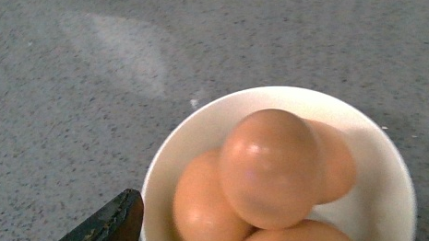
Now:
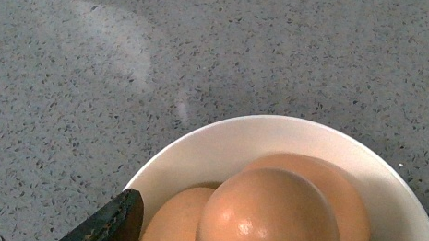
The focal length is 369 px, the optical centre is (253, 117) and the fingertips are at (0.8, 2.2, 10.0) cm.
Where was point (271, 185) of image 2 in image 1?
[272, 119]
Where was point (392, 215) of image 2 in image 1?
[373, 159]
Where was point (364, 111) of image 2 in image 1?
[353, 88]
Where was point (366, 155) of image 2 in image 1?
[351, 113]
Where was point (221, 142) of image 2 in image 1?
[230, 113]
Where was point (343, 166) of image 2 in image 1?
[333, 124]
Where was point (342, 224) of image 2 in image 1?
[332, 164]
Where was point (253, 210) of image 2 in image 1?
[259, 135]
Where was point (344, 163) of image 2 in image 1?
[334, 121]
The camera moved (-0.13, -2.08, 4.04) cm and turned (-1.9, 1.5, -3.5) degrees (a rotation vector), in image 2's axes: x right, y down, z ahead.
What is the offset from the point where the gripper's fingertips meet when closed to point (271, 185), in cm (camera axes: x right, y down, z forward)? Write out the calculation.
Match in image 1: (272, 119)
Lens distortion: small
With the camera's turn undone = (272, 119) rotated by (1.9, -1.5, 3.5) degrees = (263, 108)
Parallax in y = 108 - 185 = -77 px
Pixels from centre = 108 - 117 = -9 px
Depth = (focal length · move down - pixels from centre · move ahead) / parallax = (369 · (-2.08) - (-9) · 4.04) / (-77) = (-767.52 - (-36.36)) / (-77) = -731.16 / (-77) = 9.5 cm
Right of the camera = (x - centre x) · depth / focal length = (271 - 253) · 9.5 / 369 = 0.5 cm
Down from the camera = (y - centre y) · depth / focal length = (185 - 117) · 9.5 / 369 = 1.8 cm
Offset = (right, down, depth) - fingertips = (0.5, 1.8, 9.5) - (0.8, 2.2, 10.0) = (-0.3, -0.4, -0.5) cm
Would the fingertips close on that exact spot? yes
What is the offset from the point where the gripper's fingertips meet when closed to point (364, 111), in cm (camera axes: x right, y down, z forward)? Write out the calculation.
Match in image 1: (353, 88)
Lens distortion: small
With the camera's turn undone = (353, 88) rotated by (1.9, -1.5, 3.5) degrees = (345, 82)
Parallax in y = 82 - 111 = -29 px
Pixels from centre = 82 - 117 = -35 px
Depth = (focal length · move down - pixels from centre · move ahead) / parallax = (369 · (-2.08) - (-35) · 4.04) / (-29) = (-767.52 - (-141.4)) / (-29) = -626.12 / (-29) = 21.6 cm
Right of the camera = (x - centre x) · depth / focal length = (364 - 253) · 21.6 / 369 = 6.5 cm
Down from the camera = (y - centre y) · depth / focal length = (111 - 117) · 21.6 / 369 = -0.4 cm
Offset = (right, down, depth) - fingertips = (6.5, -0.4, 21.6) - (0.8, 2.2, 10.0) = (5.7, -2.6, 11.6) cm
Would the fingertips close on that exact spot? no
